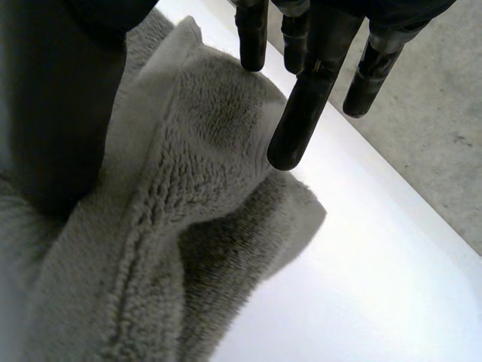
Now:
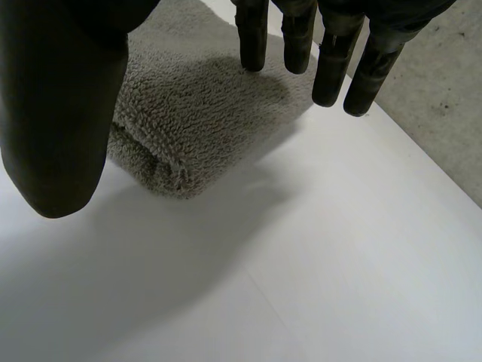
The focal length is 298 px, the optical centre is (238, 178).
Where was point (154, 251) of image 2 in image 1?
out of view
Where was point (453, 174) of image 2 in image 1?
[369, 137]
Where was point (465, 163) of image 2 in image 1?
[379, 125]
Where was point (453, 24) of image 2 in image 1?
out of view
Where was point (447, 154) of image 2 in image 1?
[363, 118]
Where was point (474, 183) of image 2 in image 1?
[388, 144]
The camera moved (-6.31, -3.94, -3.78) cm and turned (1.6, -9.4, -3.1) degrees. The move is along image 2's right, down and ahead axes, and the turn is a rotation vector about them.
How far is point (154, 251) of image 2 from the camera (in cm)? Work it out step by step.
In image 1: out of view, so can't triangulate
Depth ~ 17.4 cm
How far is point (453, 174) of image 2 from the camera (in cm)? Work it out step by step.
In image 1: (369, 137)
Lens distortion: small
With the camera's turn undone = (369, 137) rotated by (-1.6, 9.4, 3.1) degrees = (434, 151)
Shift in y = 151 - 174 = -23 px
Pixels from centre = 151 - 178 = -27 px
Depth = (focal length * move down - pixels from centre * move ahead) / shift = (298 * (-3.94) - (-27) * (-3.78)) / (-23) = (-1174.12 - 102.06) / (-23) = -1276.18 / (-23) = 55.5 cm
